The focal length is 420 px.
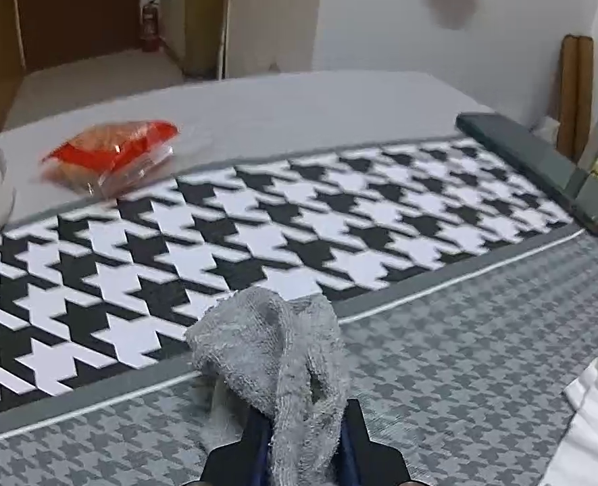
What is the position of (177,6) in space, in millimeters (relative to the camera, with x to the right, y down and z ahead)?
(-819, -1653, 2448)

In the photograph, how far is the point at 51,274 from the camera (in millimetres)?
175

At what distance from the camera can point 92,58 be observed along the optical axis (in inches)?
117.97

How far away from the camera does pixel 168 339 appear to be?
15.5 cm

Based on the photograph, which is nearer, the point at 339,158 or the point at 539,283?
the point at 539,283

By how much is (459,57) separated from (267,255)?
154.6cm

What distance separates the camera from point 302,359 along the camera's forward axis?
0.11 m

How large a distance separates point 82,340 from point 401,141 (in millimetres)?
258

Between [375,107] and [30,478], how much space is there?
1.178 feet

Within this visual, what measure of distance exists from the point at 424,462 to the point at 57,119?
0.36 m

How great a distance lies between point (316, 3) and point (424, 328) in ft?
3.92

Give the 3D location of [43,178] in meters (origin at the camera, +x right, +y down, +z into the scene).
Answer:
(-0.168, -0.049, 0.237)

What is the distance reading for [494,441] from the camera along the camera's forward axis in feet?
0.43

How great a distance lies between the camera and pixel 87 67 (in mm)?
2792

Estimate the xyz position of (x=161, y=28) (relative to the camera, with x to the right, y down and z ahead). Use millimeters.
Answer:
(-1102, -1790, 2965)

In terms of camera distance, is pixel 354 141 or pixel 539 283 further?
pixel 354 141

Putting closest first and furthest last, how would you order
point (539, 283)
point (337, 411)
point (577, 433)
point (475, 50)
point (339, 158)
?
point (337, 411)
point (577, 433)
point (539, 283)
point (339, 158)
point (475, 50)

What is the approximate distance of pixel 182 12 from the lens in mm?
2355

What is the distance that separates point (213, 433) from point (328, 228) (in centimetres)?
12.5

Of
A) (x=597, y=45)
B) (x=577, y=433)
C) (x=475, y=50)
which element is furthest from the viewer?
(x=597, y=45)

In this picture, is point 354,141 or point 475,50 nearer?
point 354,141

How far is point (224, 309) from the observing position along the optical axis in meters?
0.12

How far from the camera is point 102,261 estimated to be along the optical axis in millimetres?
184
